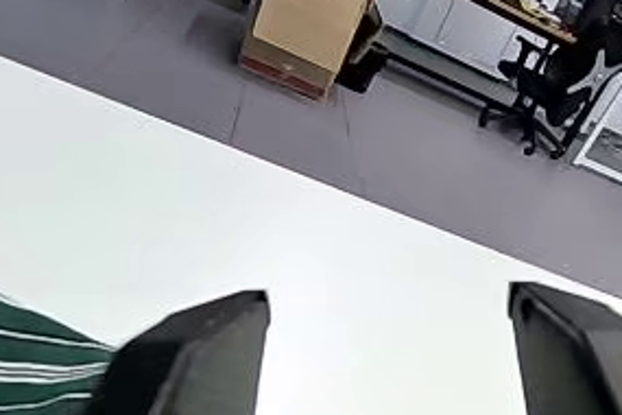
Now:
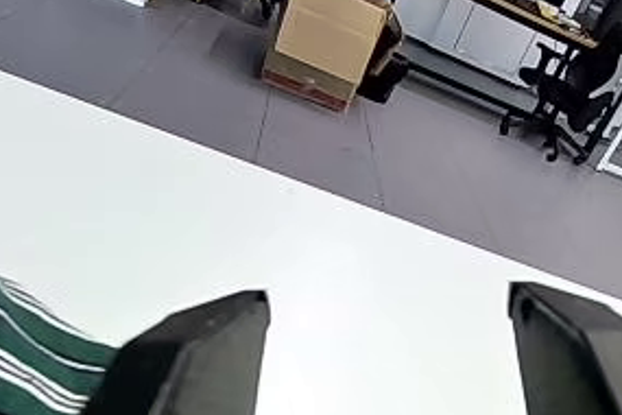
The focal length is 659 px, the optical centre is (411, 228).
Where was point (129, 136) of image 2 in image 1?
[78, 105]
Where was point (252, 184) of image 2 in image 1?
[205, 158]
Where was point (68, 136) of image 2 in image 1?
[12, 103]
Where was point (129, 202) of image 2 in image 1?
[73, 170]
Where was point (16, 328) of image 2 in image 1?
out of view
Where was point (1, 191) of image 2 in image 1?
out of view
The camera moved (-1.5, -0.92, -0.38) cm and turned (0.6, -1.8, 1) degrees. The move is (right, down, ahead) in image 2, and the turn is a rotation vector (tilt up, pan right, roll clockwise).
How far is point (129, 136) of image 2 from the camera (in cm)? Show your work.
Same point in image 1: (78, 105)
Lens distortion: small
Without the rotation = (78, 105) rotated by (-0.6, 1.8, -1) degrees = (102, 119)
Parallax in x = 102 − 129 = -27 px
Pixels from centre = 102 − 411 = -309 px
Depth = (focal length × move right − pixels from centre × move ahead) ÷ parallax = (659 × (-1.5) − (-309) × (-0.38)) ÷ (-27) = (-988.5 − 117.42) ÷ (-27) = -1105.92 ÷ (-27) = 41.0 cm
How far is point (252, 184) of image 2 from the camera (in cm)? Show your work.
Same point in image 1: (205, 158)
Lens distortion: small
Without the rotation = (205, 158) rotated by (-0.6, 1.8, -1) degrees = (227, 169)
Parallax in x = 227 − 252 = -25 px
Pixels from centre = 227 − 411 = -184 px
Depth = (focal length × move right − pixels from centre × move ahead) ÷ parallax = (659 × (-1.5) − (-184) × (-0.38)) ÷ (-25) = (-988.5 − 69.92) ÷ (-25) = -1058.42 ÷ (-25) = 42.3 cm
